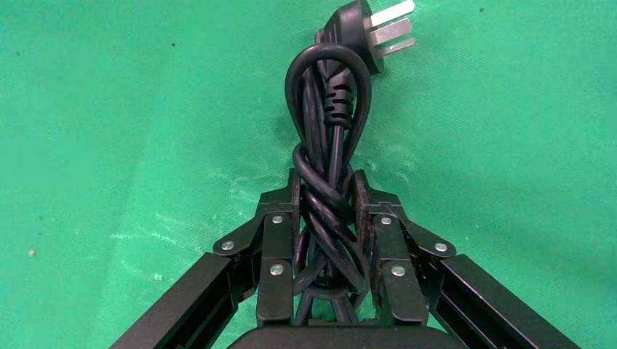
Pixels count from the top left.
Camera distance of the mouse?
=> Not found
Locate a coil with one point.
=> (x=329, y=94)
